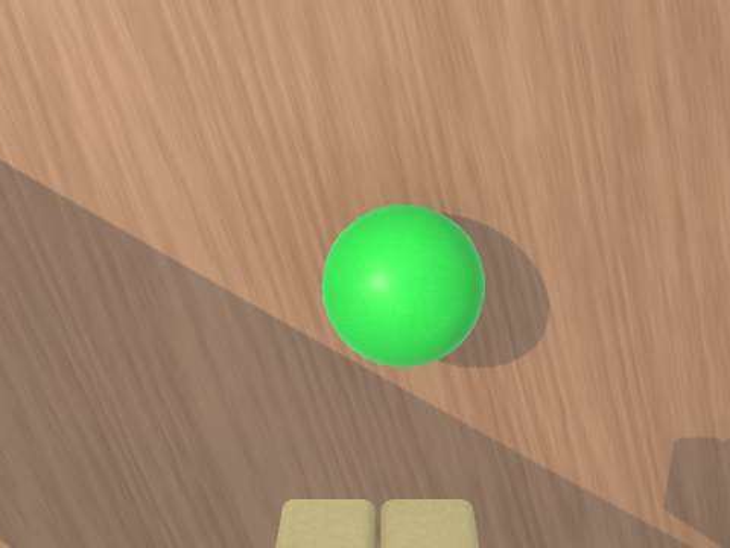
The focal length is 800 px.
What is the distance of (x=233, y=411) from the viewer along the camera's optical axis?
0.820ft

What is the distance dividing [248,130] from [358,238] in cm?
4.7

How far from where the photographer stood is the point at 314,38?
8.31 inches

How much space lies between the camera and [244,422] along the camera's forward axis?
0.825 feet

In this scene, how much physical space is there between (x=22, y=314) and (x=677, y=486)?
0.211 m

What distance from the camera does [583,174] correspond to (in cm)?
22.3

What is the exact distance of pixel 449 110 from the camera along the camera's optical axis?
0.217 m

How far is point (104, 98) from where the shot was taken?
0.217 meters

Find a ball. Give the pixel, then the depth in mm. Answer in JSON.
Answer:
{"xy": [403, 285], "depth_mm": 191}

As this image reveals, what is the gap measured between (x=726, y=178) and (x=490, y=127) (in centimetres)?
6.9

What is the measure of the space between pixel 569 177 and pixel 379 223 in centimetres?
6.1

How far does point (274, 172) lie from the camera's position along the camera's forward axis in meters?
0.224

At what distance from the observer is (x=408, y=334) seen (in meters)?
0.194

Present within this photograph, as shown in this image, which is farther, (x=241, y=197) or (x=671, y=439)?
(x=671, y=439)

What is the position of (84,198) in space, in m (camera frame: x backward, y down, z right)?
(-0.227, -0.021, -0.078)

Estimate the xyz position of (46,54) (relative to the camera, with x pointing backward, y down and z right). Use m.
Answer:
(-0.213, -0.058, -0.083)
